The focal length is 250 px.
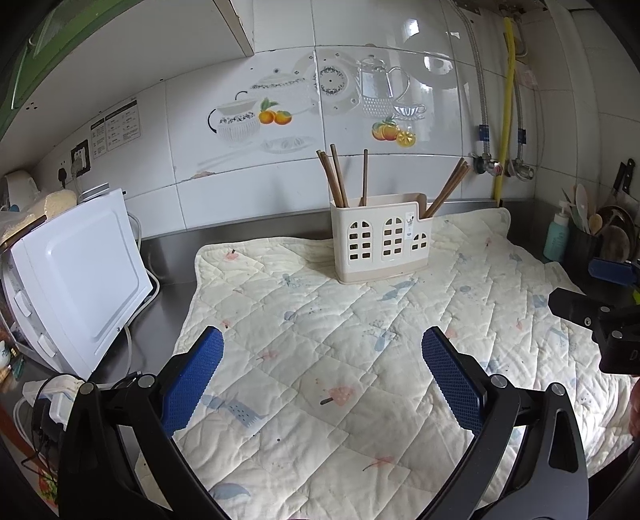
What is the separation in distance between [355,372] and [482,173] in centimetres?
55.3

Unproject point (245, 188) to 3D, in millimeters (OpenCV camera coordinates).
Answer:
(-159, -146, 479)

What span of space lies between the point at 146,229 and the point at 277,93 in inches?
16.89

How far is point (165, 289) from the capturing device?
0.51m

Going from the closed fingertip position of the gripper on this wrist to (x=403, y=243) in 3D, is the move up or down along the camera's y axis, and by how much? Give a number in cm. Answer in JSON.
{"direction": "up", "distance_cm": 6.2}

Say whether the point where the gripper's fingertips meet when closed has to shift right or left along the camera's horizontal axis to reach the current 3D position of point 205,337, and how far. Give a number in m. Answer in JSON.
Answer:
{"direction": "left", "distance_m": 0.049}

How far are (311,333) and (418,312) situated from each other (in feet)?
0.54

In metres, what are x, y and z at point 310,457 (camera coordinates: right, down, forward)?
(-0.011, 0.185, 0.174)

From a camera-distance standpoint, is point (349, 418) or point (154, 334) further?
point (154, 334)

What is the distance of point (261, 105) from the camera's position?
40.9cm

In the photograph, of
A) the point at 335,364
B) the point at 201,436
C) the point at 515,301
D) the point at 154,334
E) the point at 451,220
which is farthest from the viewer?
the point at 451,220

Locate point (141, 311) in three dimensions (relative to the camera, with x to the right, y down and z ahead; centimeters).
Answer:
(-39.5, 11.5, 42.3)

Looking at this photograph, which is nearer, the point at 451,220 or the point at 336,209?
the point at 336,209

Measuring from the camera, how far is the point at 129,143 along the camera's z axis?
0.39 meters

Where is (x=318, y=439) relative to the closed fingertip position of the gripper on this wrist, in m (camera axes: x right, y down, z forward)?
(-0.004, 0.141, 0.063)

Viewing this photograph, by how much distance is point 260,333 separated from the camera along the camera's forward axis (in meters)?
0.34

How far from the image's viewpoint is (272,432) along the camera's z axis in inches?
7.93

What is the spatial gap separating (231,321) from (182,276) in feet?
0.82

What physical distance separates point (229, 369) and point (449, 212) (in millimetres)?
546

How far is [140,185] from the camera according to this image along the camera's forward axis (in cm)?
43.8

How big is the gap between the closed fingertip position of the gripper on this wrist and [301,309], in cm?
26.7

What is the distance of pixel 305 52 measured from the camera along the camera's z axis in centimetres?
36.6

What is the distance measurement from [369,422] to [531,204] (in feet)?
2.45

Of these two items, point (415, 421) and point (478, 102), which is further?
point (478, 102)

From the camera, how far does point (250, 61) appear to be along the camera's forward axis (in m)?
0.36

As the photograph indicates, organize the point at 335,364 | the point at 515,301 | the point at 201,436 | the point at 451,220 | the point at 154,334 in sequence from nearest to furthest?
the point at 201,436 < the point at 335,364 < the point at 515,301 < the point at 154,334 < the point at 451,220

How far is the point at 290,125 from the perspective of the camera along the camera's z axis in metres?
0.43
